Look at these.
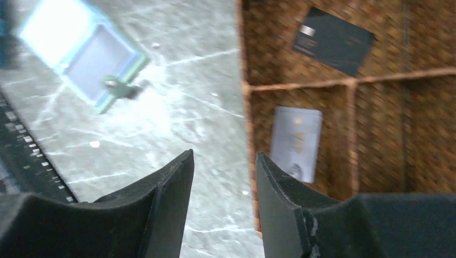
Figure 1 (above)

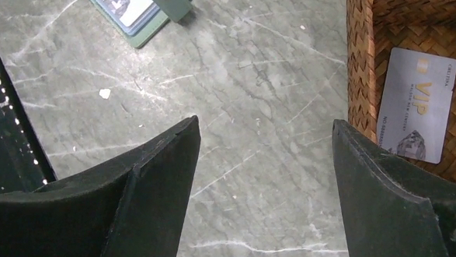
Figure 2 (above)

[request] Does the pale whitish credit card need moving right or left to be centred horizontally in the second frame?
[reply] Left.
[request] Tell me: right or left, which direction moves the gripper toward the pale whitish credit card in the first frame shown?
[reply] Right.
